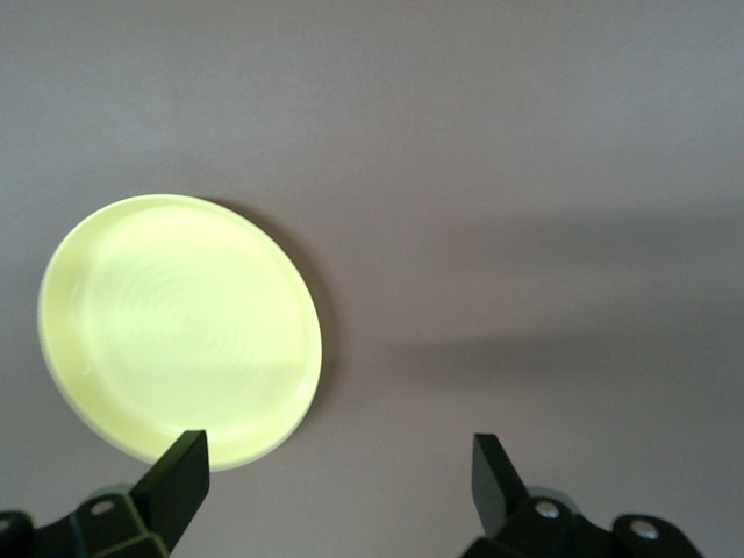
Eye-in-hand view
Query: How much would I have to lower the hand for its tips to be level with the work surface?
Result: about 0.133m
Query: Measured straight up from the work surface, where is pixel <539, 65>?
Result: about 0.000m
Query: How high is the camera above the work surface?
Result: about 0.276m
